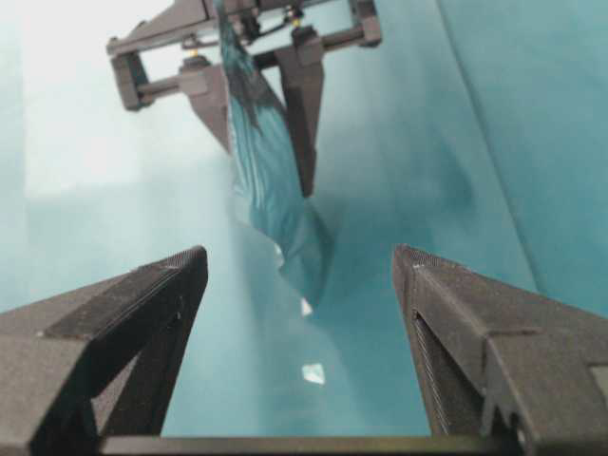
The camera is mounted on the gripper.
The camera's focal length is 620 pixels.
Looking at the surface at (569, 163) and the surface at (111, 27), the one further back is the surface at (111, 27).
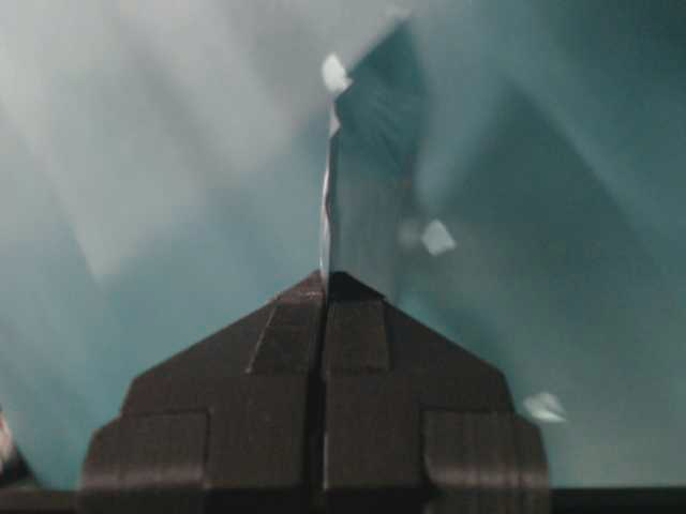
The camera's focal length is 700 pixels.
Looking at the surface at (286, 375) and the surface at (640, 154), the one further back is the surface at (640, 154).
